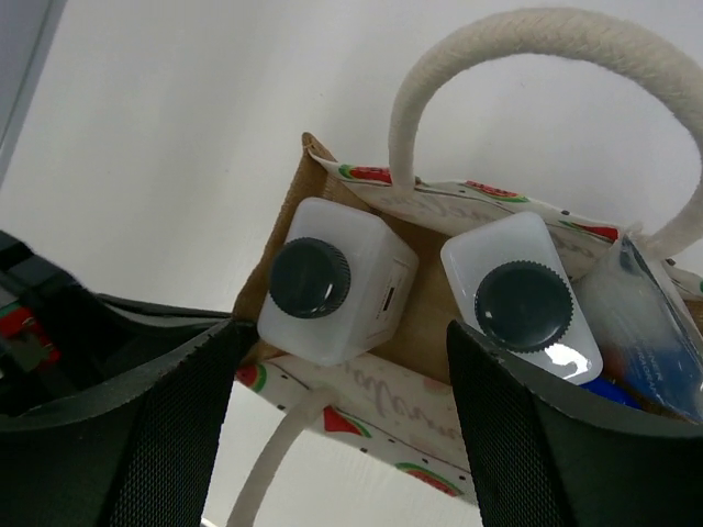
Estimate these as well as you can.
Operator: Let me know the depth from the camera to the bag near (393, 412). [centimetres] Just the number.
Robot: 25.3
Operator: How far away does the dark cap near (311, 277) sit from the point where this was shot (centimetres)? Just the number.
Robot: 18.1
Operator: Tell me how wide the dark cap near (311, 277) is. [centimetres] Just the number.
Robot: 3.4
